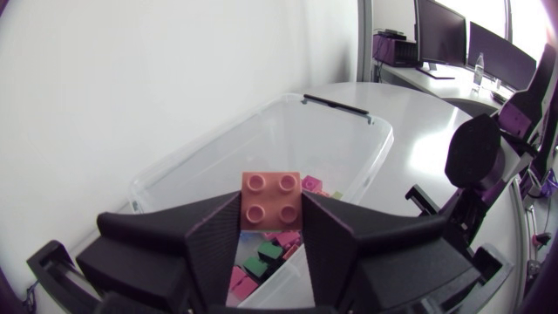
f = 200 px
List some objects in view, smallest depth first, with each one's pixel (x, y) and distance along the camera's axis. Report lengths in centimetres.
1. pink toy brick: [270, 201]; 9.6 cm
2. pink toy brick: [247, 286]; 20.4 cm
3. pink toy brick: [237, 275]; 21.8 cm
4. green toy brick: [257, 268]; 22.5 cm
5. green toy brick: [268, 251]; 24.7 cm
6. pink toy brick: [286, 240]; 26.0 cm
7. pink toy brick: [269, 235]; 26.9 cm
8. clear plastic storage box: [344, 150]; 28.9 cm
9. pink toy brick: [309, 183]; 32.9 cm

